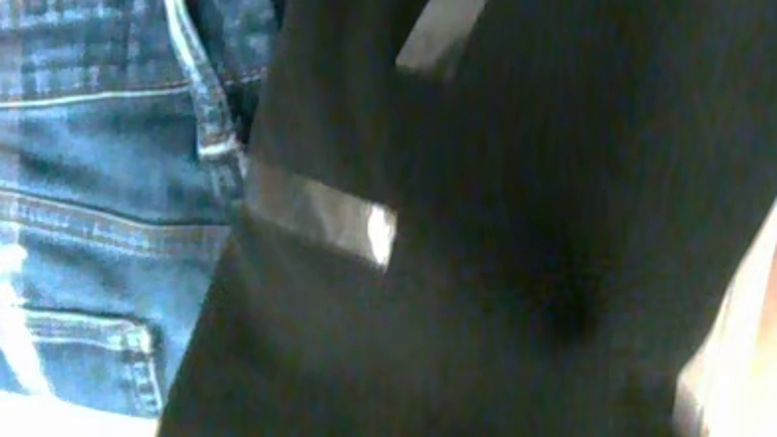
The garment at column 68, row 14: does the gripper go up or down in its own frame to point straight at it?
up
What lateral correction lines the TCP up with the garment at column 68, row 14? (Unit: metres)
0.137 m to the left
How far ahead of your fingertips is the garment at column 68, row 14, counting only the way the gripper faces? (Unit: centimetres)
about 14.0 cm
